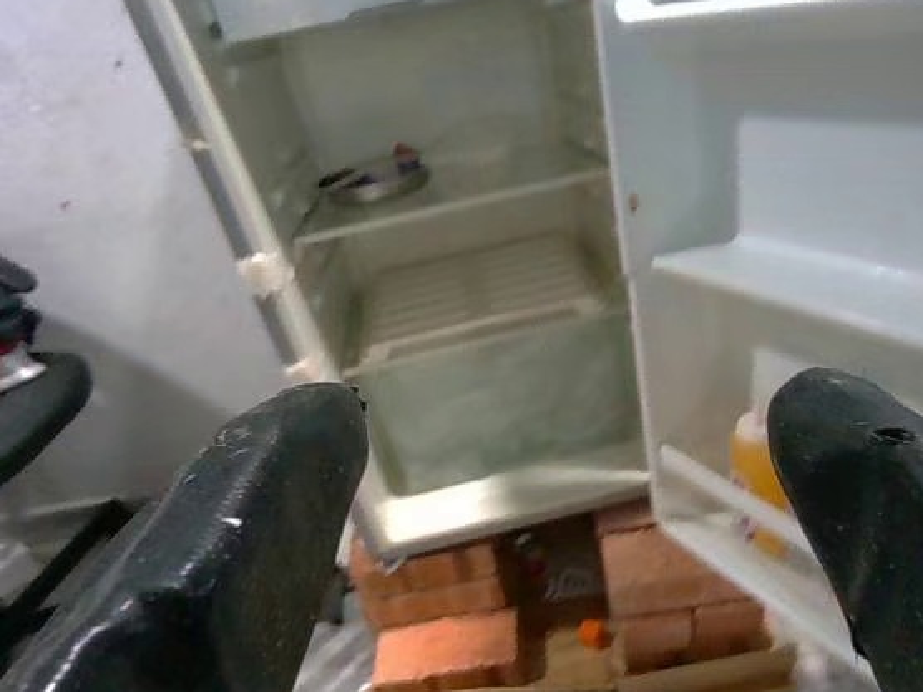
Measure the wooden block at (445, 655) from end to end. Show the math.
Physical size: about 20.8 cm
Opposite edges: (376, 664), (518, 646)
Size in pixels = sqrt((518 - 376)^2 + (664 - 646)^2) = 143 px
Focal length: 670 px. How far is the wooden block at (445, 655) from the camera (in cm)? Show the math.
Distance from the camera = focal length * physical size / size in pixels = 670 * 20.8 / 143 = 97.5 cm
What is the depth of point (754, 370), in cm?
64.4
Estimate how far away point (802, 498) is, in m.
0.093
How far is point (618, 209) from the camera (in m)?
0.574
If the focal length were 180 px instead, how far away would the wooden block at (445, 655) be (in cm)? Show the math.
Distance from the camera = focal length * physical size / size in pixels = 180 * 20.8 / 143 = 26.2 cm
